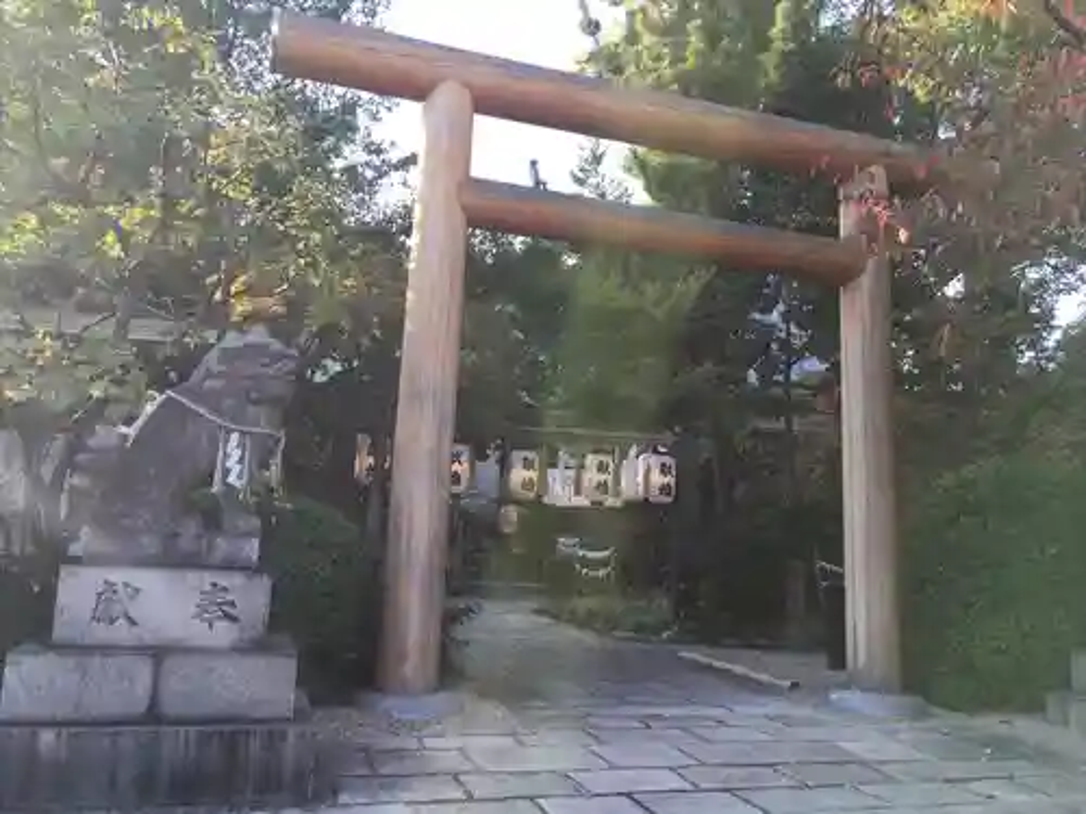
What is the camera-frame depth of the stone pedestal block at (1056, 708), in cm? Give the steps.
Edge pixels: (1058, 690), (1058, 725)
Actual size across the view: about 24.5 cm
Size in pixels = 725 - 690 = 35 px
Focal length: about 930 px
Distance from the camera = focal length * actual size / size in pixels = 930 * 24.5 / 35 = 651.0 cm
